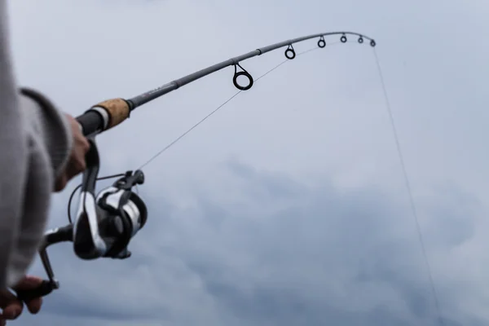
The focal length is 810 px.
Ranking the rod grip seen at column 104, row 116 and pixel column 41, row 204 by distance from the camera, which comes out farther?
the rod grip seen at column 104, row 116

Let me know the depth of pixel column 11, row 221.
about 90.5 centimeters

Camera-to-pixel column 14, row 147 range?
about 90.3 centimeters

